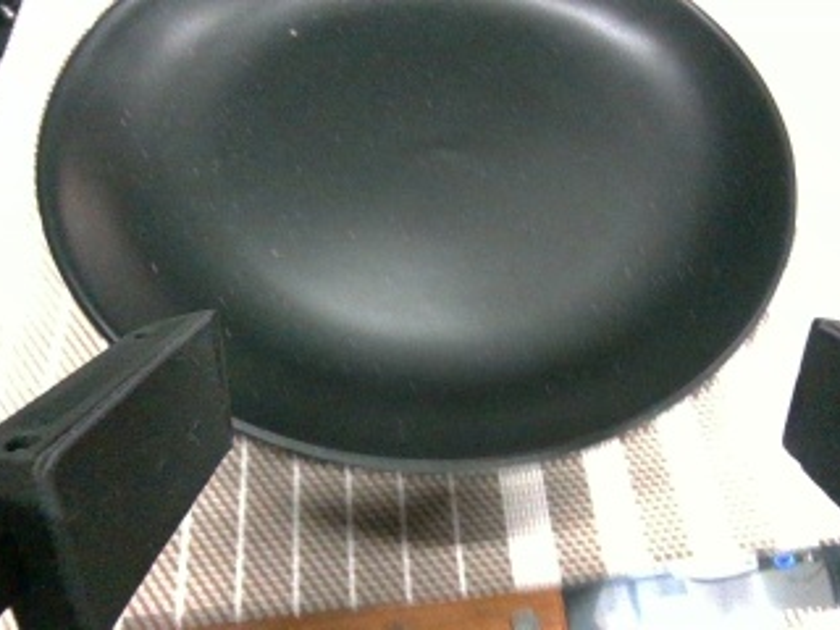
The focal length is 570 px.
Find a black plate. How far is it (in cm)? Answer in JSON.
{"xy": [460, 190], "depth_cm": 17.6}
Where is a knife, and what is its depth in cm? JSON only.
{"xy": [738, 591], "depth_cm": 13.5}
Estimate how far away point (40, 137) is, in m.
0.150
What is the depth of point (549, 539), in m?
0.138
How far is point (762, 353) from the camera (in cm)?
16.6
